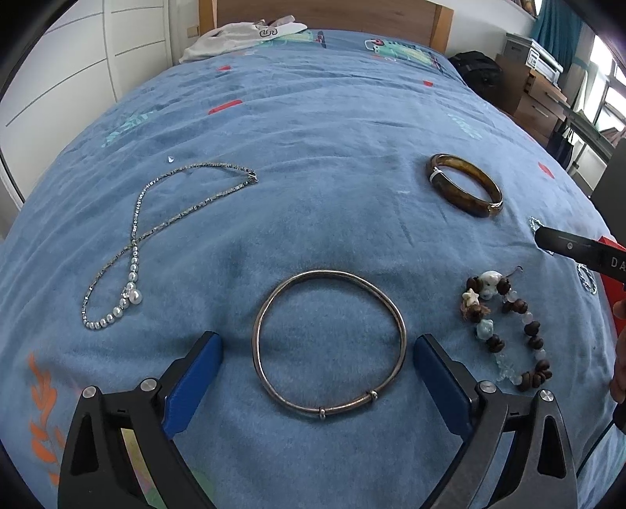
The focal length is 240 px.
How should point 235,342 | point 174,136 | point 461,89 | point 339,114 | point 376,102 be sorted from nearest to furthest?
point 235,342
point 174,136
point 339,114
point 376,102
point 461,89

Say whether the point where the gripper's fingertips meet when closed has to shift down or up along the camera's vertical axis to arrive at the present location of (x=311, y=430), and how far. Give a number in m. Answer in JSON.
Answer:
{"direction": "down", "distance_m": 0.031}

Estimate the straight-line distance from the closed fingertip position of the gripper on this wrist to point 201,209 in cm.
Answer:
10.1

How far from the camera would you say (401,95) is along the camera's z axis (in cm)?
31.4

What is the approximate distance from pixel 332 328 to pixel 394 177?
11.8cm

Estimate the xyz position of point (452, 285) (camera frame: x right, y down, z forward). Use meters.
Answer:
(0.073, 0.010, 0.116)

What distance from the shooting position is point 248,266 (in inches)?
4.58

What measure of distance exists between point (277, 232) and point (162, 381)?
9.2cm

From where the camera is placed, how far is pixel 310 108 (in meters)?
0.229

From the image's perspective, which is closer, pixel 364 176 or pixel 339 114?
pixel 364 176

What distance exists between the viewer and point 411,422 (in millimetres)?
82

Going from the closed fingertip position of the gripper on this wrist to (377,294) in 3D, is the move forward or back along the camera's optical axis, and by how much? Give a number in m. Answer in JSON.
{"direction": "back", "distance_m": 0.018}

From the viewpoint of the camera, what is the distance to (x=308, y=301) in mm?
110

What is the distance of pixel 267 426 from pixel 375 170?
0.559 ft

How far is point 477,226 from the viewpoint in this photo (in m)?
0.142

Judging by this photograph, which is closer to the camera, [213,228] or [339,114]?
[213,228]

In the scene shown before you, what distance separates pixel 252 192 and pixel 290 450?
142 mm

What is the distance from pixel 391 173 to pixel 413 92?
1.165 ft

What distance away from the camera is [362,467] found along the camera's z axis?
2.84 inches

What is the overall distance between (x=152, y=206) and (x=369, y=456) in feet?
0.632

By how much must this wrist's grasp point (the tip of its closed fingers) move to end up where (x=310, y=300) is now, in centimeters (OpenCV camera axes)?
(-0.3, -1.9, -2.1)

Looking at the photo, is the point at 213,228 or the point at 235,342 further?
the point at 213,228

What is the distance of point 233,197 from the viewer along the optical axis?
0.141m

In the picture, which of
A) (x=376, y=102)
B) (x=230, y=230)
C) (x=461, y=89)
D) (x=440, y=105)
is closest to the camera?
(x=230, y=230)

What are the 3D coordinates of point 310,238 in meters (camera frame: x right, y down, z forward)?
(-0.004, -0.015, 0.127)

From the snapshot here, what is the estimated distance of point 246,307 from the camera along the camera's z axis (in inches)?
4.14

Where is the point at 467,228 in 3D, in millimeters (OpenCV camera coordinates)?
(101, -26, 139)
